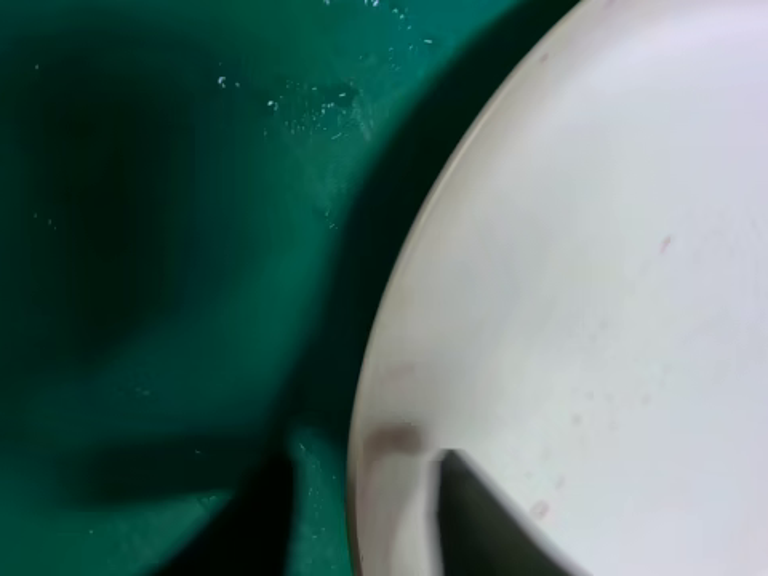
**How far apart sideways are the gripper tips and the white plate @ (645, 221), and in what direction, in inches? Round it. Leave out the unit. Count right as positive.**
2

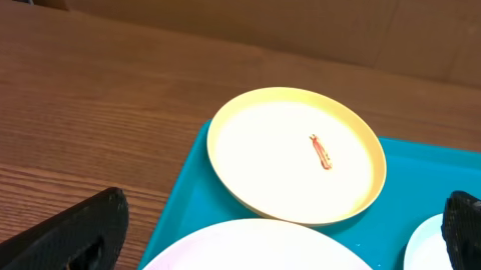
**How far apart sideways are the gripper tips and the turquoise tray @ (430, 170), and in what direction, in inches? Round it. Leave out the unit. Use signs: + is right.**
7

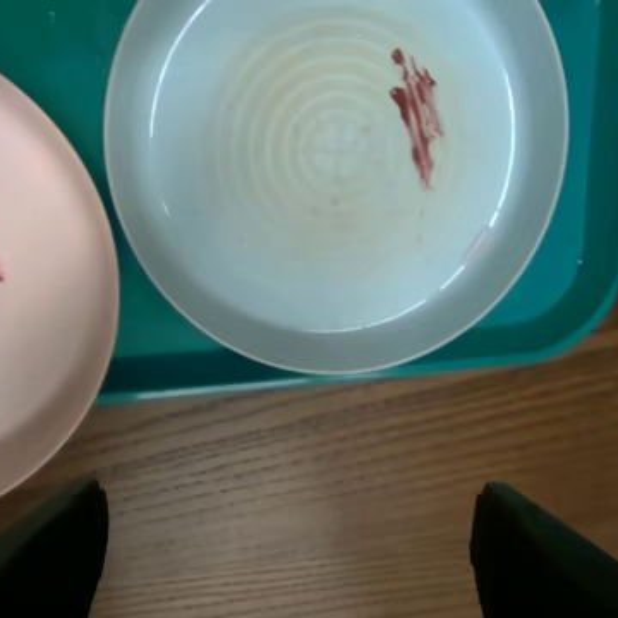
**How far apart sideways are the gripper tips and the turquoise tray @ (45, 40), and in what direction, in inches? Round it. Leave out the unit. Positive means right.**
-4

